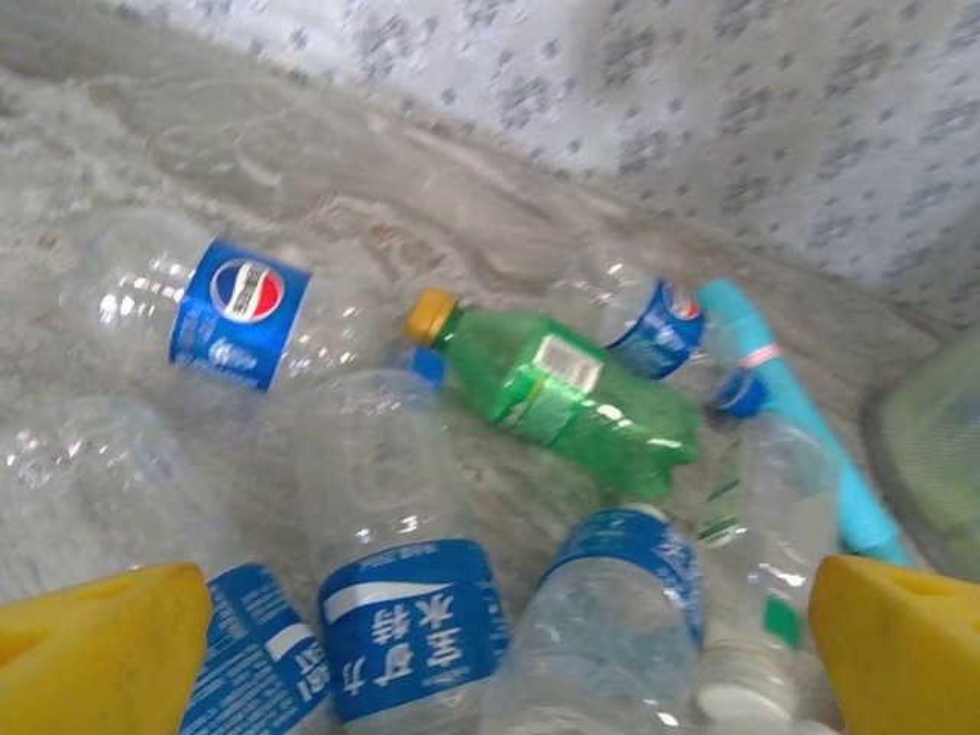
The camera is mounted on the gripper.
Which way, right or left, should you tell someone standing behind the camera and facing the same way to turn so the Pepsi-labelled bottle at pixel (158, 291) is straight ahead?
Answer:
left
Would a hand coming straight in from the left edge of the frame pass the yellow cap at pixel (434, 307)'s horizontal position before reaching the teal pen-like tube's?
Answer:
yes
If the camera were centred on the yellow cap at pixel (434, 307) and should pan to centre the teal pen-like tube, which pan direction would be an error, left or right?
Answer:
left
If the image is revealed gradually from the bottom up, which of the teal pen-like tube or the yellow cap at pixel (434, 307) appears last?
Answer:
the yellow cap
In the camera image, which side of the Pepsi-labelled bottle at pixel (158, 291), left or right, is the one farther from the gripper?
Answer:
left
